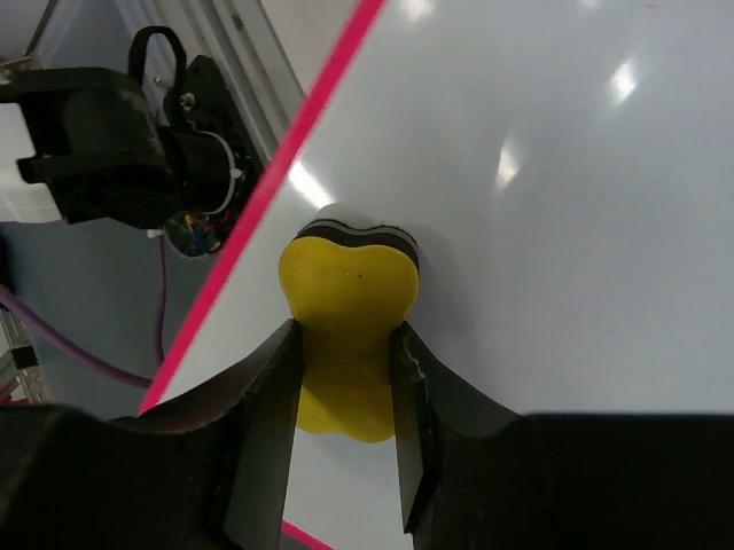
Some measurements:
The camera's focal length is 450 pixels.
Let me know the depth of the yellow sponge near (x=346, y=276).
~0.127 m
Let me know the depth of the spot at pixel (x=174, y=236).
~0.406 m
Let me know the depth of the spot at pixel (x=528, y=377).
~0.151 m
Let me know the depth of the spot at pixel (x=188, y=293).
~0.433 m
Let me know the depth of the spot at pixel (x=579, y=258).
~0.132 m
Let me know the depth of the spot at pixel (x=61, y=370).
~0.604 m
